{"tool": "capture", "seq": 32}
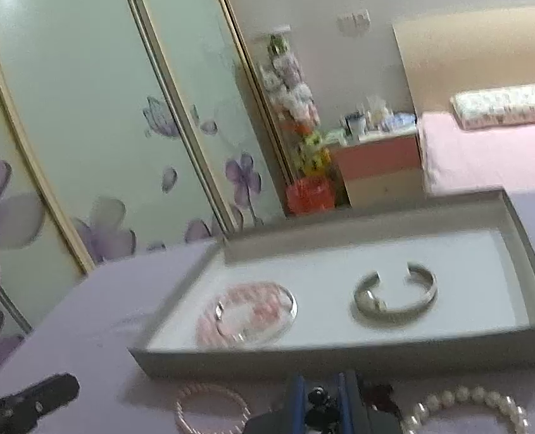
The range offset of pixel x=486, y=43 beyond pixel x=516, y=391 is 156.5 centimeters.
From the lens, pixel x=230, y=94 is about 207.5 centimeters away.
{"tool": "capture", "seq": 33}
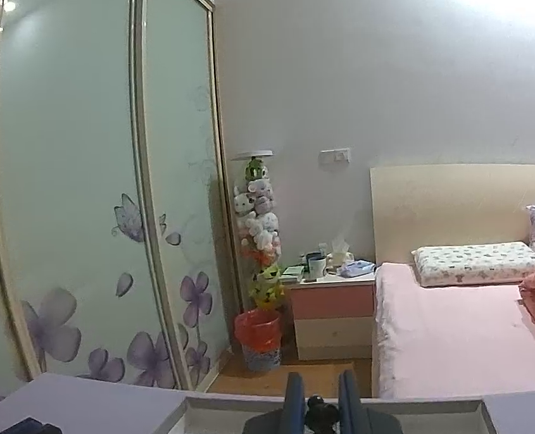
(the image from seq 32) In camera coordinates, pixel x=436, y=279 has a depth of 29.6 centimeters.
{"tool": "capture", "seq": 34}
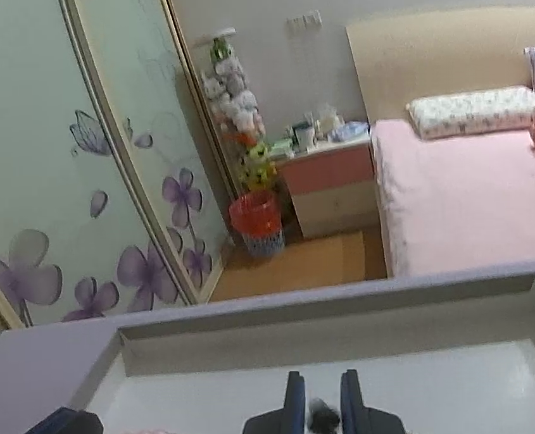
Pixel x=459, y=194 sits 105.6 centimeters from the camera.
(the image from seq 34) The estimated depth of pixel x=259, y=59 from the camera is 204.5 centimeters.
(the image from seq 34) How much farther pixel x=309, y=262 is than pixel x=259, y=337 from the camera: 157.1 centimeters.
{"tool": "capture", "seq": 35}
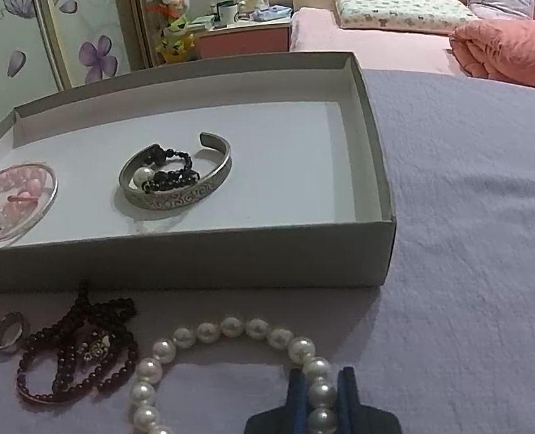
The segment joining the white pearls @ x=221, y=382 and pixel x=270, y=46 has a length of 188.9 centimeters.
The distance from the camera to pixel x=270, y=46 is 178.9 centimeters.
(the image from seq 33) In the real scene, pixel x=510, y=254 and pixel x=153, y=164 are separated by 177.4 centimeters, point to point.
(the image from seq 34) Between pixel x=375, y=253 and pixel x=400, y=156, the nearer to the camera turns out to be pixel x=400, y=156.
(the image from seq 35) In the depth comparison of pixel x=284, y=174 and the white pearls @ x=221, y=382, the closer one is the white pearls @ x=221, y=382.
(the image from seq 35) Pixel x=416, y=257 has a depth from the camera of 16.0 centimeters.
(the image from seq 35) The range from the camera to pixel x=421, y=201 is 18.8 centimeters.
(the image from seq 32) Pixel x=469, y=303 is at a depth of 25.5 centimeters.
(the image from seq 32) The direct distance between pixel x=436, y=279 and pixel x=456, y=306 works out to 4.0 centimeters.
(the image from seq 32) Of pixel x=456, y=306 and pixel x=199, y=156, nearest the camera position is pixel x=456, y=306.
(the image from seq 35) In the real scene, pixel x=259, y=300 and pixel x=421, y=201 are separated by 9.8 centimeters, point to point.
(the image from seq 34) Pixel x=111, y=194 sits 138.8 centimeters from the camera.
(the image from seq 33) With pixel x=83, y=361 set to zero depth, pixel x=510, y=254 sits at 56.4 centimeters.
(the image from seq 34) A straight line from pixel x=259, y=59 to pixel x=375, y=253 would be 122.9 centimeters long.
